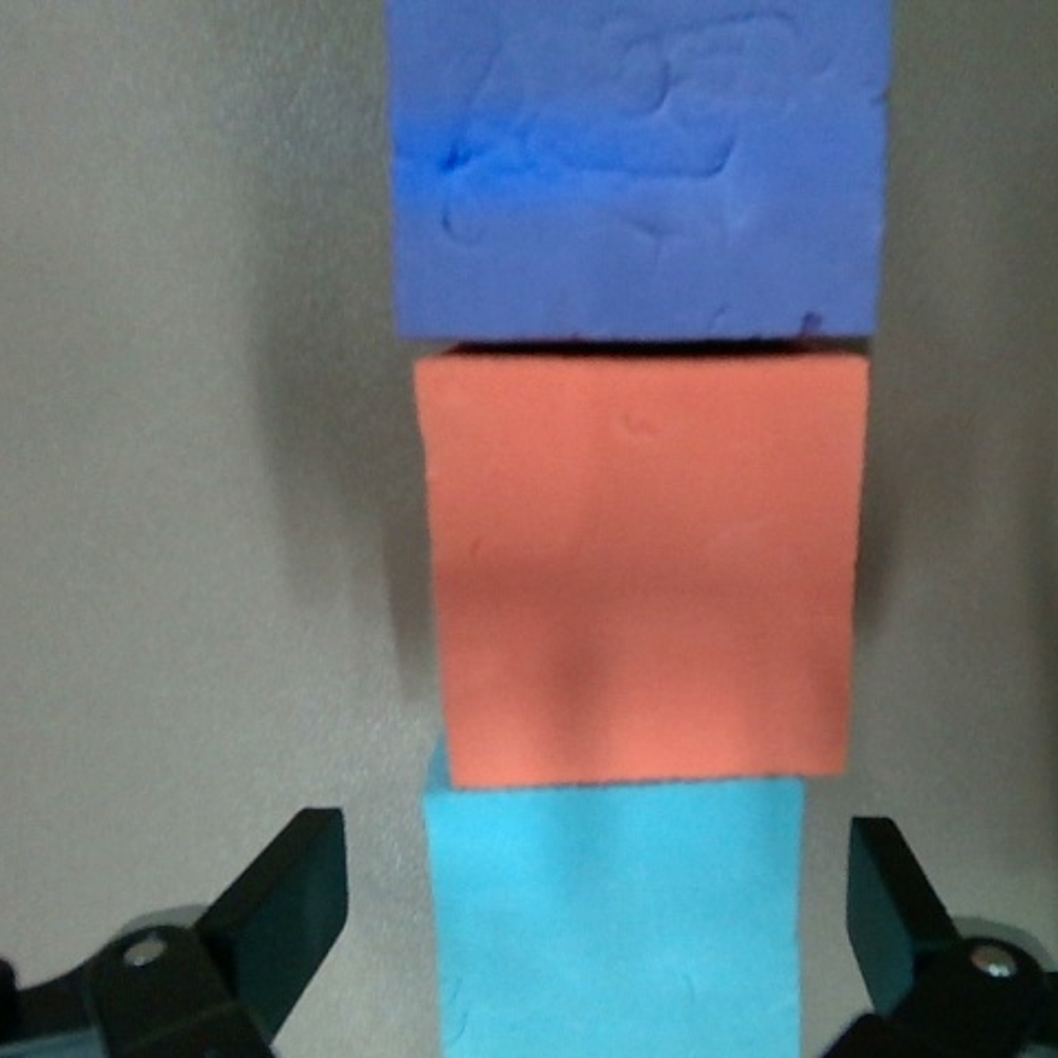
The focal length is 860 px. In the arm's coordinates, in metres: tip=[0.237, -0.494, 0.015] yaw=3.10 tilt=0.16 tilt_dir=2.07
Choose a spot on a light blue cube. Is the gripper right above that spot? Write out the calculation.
Light blue cube: pixel (613, 913)
Going straight down, the gripper lands at: (599, 861)
Gap right in the image: about 0.002 m
Gap up in the image: about 0.011 m, after correcting for the viewing angle (in raw pixels, the point is below the landing spot)
Image right, in the arm's axes = (cos(yaw), sin(yaw)) = (cos(3.10), sin(3.10)) = (-0.999, 0.042)
Image up, in the arm's axes = (-sin(yaw), cos(yaw)) = (-0.042, -0.999)
Move = gap right * image right + gap up * image up = 0.002 * (-0.999, 0.042) + 0.011 * (-0.042, -0.999) = (-0.002, -0.011) m
Target = tip + move = (0.237, -0.494) + (-0.002, -0.011) = (0.235, -0.505) m
Length of the move = sqrt((-0.002)^2 + (-0.011)^2) = 0.011 m
Lined up (within 0.02 m)? 0.011 < 0.02, so yes
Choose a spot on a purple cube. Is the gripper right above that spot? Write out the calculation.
Purple cube: pixel (642, 166)
Going straight down, the gripper lands at: (599, 861)
Gap right in the image: about 0.008 m
Gap up in the image: about 0.118 m
Image right, in the arm's axes = (cos(yaw), sin(yaw)) = (cos(3.10), sin(3.10)) = (-0.999, 0.042)
Image up, in the arm's axes = (-sin(yaw), cos(yaw)) = (-0.042, -0.999)
Move = gap right * image right + gap up * image up = 0.008 * (-0.999, 0.042) + 0.118 * (-0.042, -0.999) = (-0.013, -0.118) m
Target = tip + move = (0.237, -0.494) + (-0.013, -0.118) = (0.224, -0.612) m
Length of the move = sqrt((-0.013)^2 + (-0.118)^2) = 0.119 m
Lined up (within 0.02 m)? 0.119 >= 0.02, so no
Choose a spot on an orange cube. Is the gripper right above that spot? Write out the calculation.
Orange cube: pixel (642, 563)
Going straight down, the gripper lands at: (599, 861)
Gap right in the image: about 0.007 m
Gap up in the image: about 0.066 m
Image right, in the arm's axes = (cos(yaw), sin(yaw)) = (cos(3.10), sin(3.10)) = (-0.999, 0.042)
Image up, in the arm's axes = (-sin(yaw), cos(yaw)) = (-0.042, -0.999)
Move = gap right * image right + gap up * image up = 0.007 * (-0.999, 0.042) + 0.066 * (-0.042, -0.999) = (-0.010, -0.066) m
Target = tip + move = (0.237, -0.494) + (-0.010, -0.066) = (0.227, -0.560) m
Length of the move = sqrt((-0.010)^2 + (-0.066)^2) = 0.067 m
Lined up (within 0.02 m)? 0.067 >= 0.02, so no
